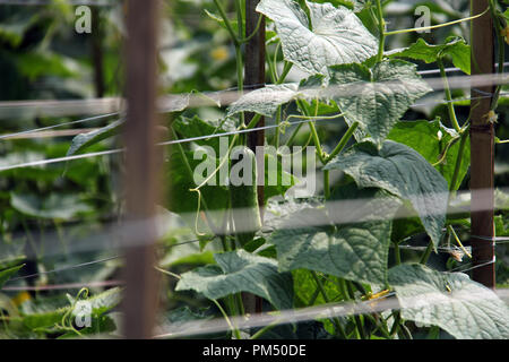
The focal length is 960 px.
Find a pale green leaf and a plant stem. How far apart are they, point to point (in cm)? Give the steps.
Pale green leaf: pixel (338, 239), depth ≈ 113.9 cm
Plant stem: pixel (438, 25), depth ≈ 125.2 cm
Gap in the image plane ≈ 30.7 cm
Depth gap = 125.2 − 113.9 = 11.3 cm
Total distance = √(gap in the image plane² + depth gap²) = √(30.7² + 11.3²) = 32.7 cm
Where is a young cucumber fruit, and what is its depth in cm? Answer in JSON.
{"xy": [244, 196], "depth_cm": 126.2}
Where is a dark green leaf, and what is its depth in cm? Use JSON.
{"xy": [399, 179], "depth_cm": 113.8}
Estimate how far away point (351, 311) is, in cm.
119.7
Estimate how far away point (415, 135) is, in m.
1.385
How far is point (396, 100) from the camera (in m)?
1.144
